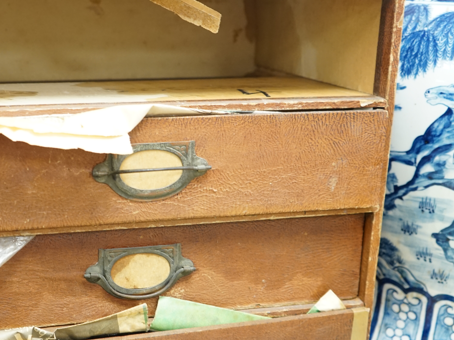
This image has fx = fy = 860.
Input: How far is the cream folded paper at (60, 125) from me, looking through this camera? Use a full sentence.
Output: The cream folded paper at (60, 125) appears at a camera distance of 57.5 cm.
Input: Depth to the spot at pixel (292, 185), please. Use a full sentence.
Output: From the lens, the spot at pixel (292, 185) is about 63.5 cm away.
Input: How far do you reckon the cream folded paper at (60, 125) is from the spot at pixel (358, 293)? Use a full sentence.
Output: The vector from the cream folded paper at (60, 125) to the spot at pixel (358, 293) has a length of 29.1 cm.
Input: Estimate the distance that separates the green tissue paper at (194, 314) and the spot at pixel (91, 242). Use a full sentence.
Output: distance from the green tissue paper at (194, 314) to the spot at pixel (91, 242) is roughly 10.1 cm
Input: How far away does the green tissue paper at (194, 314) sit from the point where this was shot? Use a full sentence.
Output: From the viewpoint of this photo, the green tissue paper at (194, 314) is 65.6 cm away.
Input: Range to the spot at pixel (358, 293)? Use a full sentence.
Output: The range from the camera to the spot at pixel (358, 293) is 69.3 cm.
